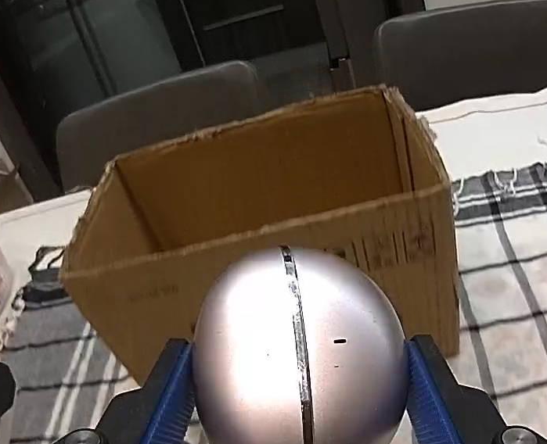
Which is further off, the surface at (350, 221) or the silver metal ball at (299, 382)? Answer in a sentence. I think the surface at (350, 221).
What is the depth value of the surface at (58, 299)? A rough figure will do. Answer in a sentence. It's about 518 millimeters away.
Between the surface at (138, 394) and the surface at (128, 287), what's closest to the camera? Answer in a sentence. The surface at (138, 394) is nearer.
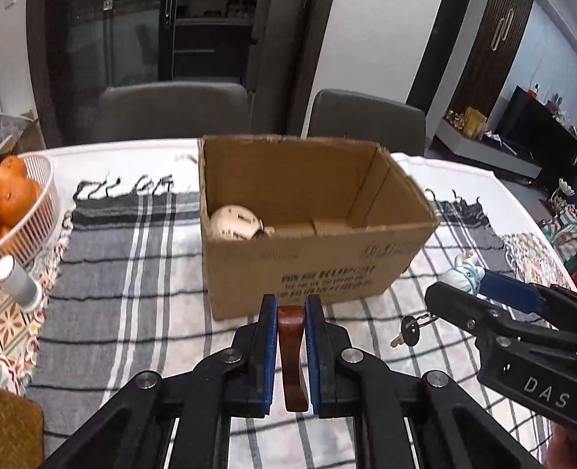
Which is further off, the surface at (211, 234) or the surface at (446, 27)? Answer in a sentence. I think the surface at (446, 27).
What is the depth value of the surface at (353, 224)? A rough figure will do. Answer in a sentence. It's about 432 millimeters away.
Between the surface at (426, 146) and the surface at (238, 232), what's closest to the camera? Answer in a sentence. The surface at (238, 232) is nearer.
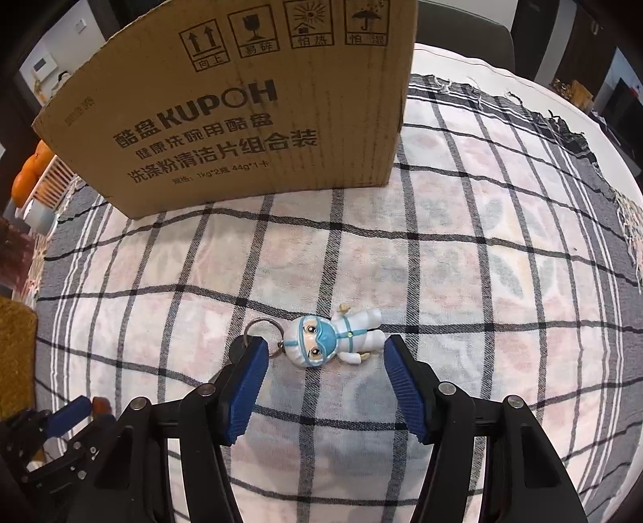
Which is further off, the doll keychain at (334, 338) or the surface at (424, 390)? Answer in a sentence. I think the doll keychain at (334, 338).
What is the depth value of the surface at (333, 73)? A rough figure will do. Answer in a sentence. It's about 80 millimeters away.
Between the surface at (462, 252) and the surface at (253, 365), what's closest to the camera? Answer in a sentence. The surface at (253, 365) is nearer.
